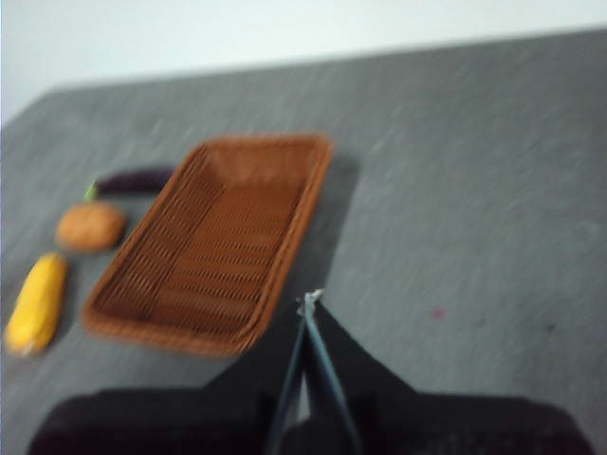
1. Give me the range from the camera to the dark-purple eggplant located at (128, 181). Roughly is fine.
60cm
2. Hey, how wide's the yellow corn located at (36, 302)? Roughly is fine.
5cm
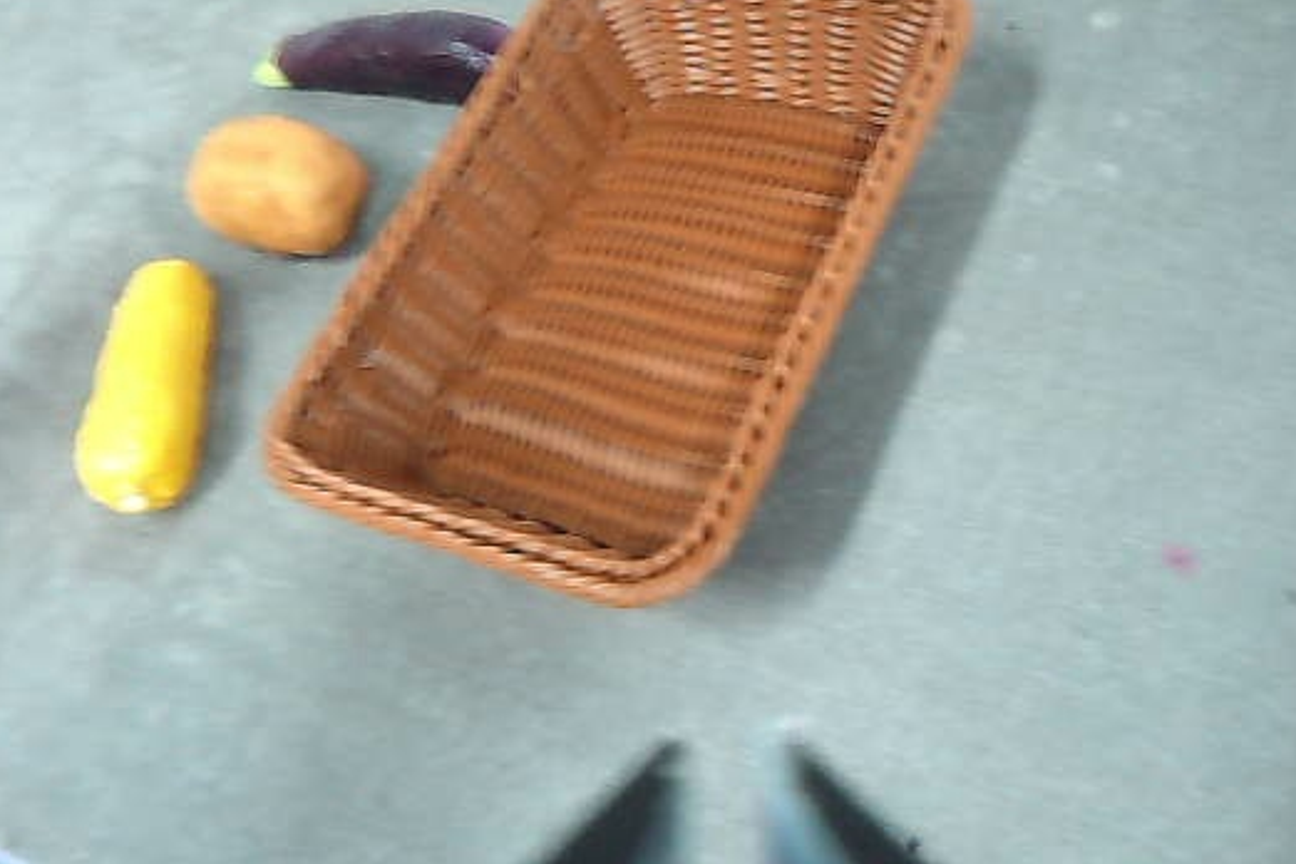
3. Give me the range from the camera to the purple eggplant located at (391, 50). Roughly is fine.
55cm
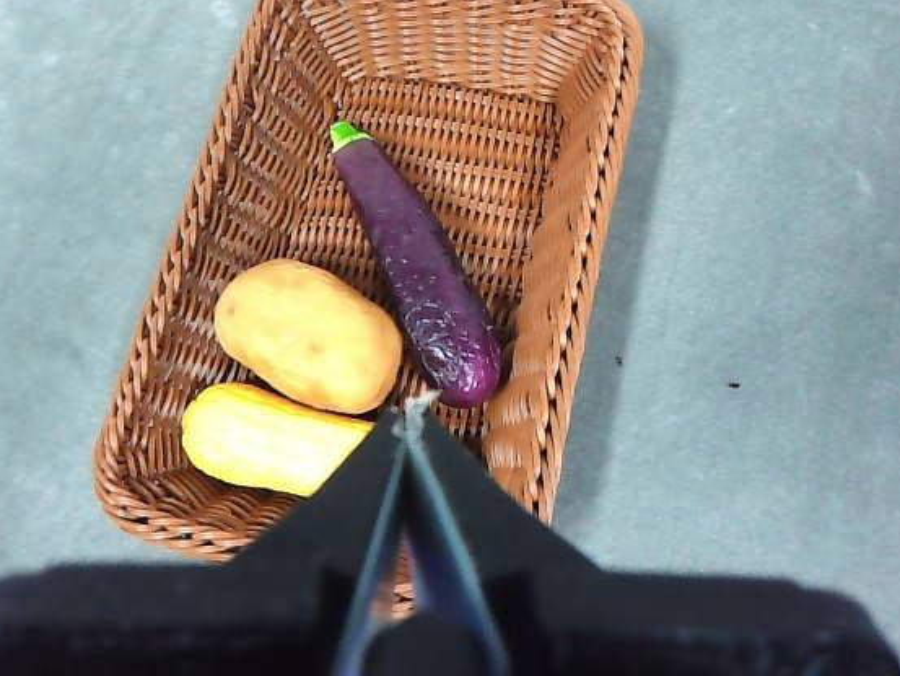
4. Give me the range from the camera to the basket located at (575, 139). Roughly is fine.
36cm
